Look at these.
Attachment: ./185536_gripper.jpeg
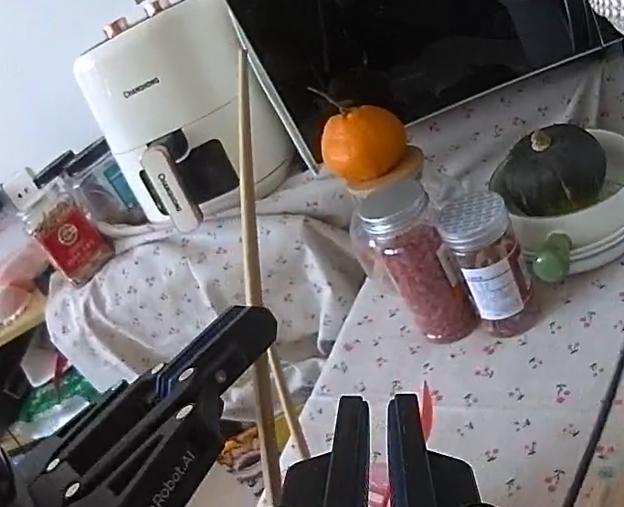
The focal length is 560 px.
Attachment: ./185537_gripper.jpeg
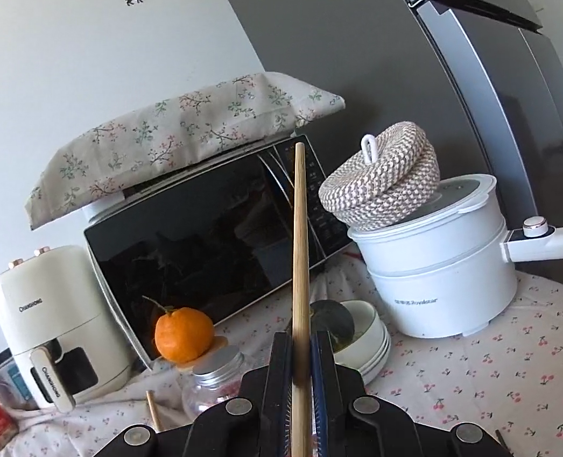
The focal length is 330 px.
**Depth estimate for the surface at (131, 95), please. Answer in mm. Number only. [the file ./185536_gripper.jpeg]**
675

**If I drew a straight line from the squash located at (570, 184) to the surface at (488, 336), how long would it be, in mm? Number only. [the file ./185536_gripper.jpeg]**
154

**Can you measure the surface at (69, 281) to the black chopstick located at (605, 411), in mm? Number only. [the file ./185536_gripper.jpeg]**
762

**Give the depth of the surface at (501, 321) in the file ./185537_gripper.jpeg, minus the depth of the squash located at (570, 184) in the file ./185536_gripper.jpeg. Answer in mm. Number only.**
-85

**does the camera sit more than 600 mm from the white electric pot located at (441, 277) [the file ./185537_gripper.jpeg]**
No

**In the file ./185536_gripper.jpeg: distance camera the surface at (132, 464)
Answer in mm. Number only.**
168

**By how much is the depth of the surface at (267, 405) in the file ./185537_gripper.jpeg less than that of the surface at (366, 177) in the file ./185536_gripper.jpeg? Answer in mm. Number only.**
456

